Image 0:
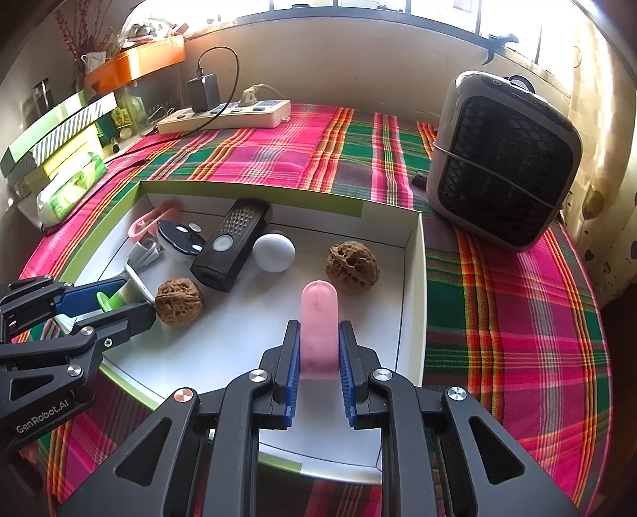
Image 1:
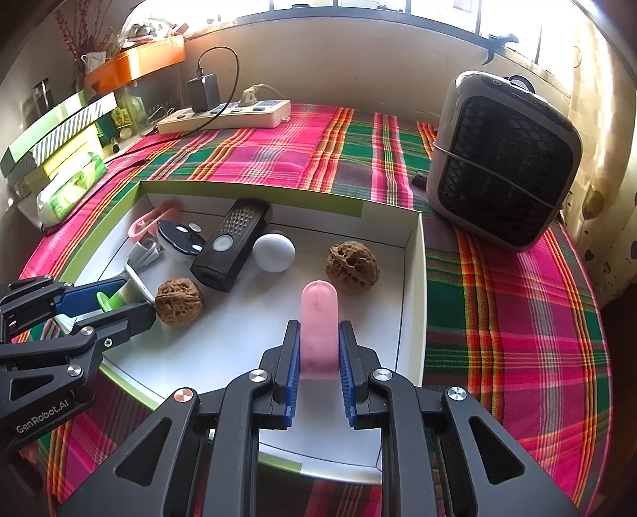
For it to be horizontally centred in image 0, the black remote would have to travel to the right.
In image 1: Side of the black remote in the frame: left.
